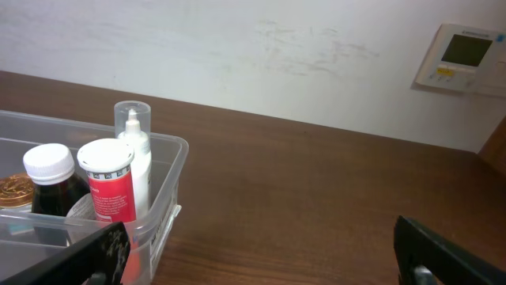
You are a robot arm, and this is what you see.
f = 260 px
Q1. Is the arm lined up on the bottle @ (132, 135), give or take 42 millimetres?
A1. no

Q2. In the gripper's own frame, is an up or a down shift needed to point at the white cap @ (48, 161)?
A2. down

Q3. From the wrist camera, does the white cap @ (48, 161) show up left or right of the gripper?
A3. left

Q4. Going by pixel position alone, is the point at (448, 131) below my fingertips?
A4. no

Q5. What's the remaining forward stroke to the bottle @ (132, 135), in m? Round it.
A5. 0.13 metres

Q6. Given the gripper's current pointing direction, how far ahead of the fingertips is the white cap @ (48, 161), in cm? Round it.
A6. 10 centimetres

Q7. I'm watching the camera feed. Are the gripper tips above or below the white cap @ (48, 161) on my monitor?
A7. below

